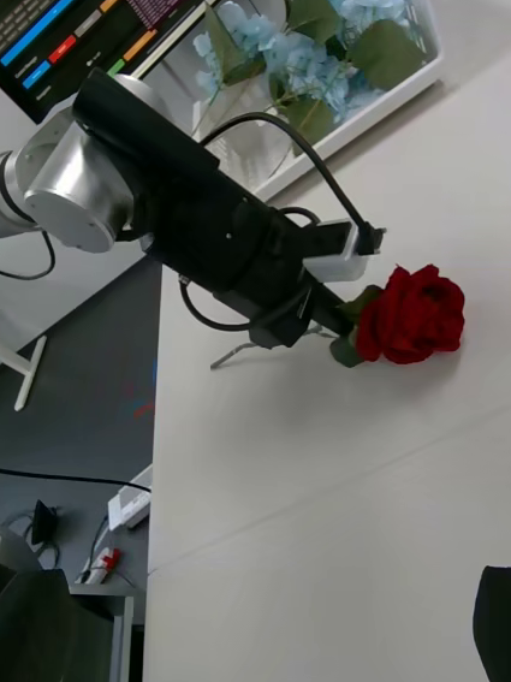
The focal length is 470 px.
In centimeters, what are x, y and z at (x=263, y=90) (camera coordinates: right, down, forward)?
(1.5, -43.2, 81.8)

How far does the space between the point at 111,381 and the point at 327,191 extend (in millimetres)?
1854

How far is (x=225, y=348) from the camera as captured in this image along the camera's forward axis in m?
0.592

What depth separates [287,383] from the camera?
0.488 meters

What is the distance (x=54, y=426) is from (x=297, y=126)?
2120mm

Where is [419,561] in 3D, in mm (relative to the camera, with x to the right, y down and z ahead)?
(111, 149, 314)

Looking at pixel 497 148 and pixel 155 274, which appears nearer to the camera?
pixel 497 148

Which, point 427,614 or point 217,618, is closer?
point 427,614

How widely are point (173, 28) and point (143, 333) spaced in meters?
1.303

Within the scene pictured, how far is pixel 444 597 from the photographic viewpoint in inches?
11.53

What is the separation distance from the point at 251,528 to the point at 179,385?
0.788 ft

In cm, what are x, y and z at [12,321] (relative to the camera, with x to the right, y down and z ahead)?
(-153.8, -12.2, 300.2)

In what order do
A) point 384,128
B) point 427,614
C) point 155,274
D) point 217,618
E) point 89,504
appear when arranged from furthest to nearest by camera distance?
point 155,274, point 89,504, point 384,128, point 217,618, point 427,614

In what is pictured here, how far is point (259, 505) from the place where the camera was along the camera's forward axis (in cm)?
42.3

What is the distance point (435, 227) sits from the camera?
0.484m

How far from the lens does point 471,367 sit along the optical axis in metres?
0.371

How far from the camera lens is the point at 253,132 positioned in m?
0.881

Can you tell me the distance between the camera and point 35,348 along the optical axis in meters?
3.101

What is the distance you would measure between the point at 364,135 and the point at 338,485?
0.510 meters

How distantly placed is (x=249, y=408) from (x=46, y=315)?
9.332ft

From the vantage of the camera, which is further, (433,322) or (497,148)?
(497,148)

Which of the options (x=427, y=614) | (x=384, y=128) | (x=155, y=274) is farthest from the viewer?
(x=155, y=274)

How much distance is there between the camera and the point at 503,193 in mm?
453
